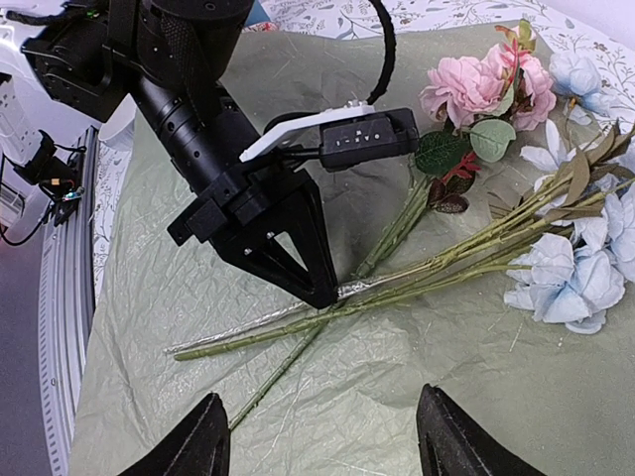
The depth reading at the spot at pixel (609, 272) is 13.9 cm.
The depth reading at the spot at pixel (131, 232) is 34.1 cm.
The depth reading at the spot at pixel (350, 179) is 28.1 cm.
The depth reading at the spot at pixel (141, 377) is 26.7 cm.
